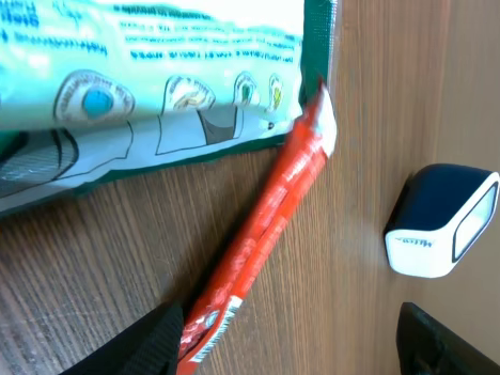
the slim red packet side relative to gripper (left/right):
right
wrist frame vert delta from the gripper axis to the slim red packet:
up 0.022 m
